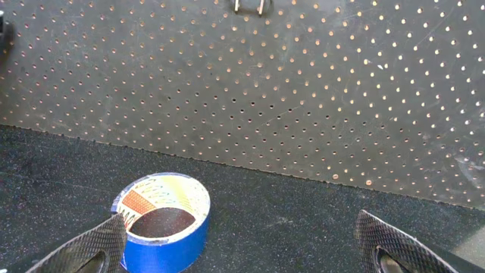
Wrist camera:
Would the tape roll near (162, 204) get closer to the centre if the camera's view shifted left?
yes
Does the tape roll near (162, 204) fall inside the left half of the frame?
yes
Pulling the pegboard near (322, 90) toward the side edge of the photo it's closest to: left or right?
right
